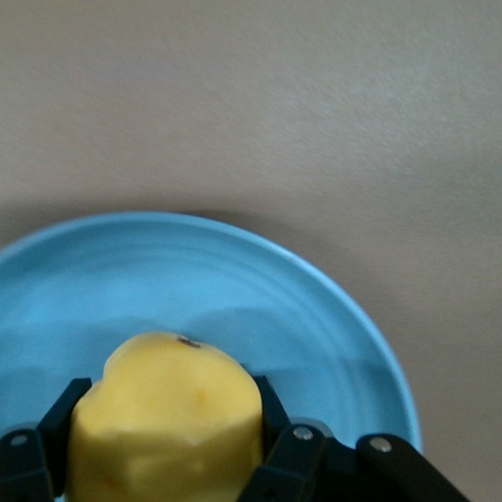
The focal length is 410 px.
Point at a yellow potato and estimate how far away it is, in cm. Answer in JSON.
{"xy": [166, 429], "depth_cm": 11.6}
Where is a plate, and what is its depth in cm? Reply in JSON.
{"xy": [33, 321], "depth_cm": 16.2}
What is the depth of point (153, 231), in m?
0.147
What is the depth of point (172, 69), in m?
0.150
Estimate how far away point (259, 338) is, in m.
0.157
